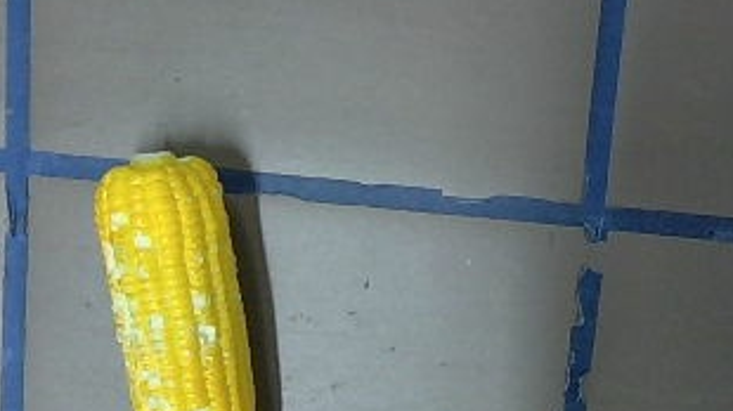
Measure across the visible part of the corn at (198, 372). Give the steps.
True span ≈ 4.6 cm
Edges: (129, 386), (250, 363)
Span in the image = √((250 - 129)² + (386 - 363)²) = 123 px
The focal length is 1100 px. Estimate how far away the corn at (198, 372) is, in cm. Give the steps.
Distance = focal length × true span / span in the image = 1100 × 4.6 / 123 = 41.1 cm
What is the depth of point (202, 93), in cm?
44.0
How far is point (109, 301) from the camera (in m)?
0.46
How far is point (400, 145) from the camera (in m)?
0.44
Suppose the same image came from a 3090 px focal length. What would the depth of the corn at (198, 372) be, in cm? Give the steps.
Distance = focal length × true span / span in the image = 3090 × 4.6 / 123 = 115.6 cm
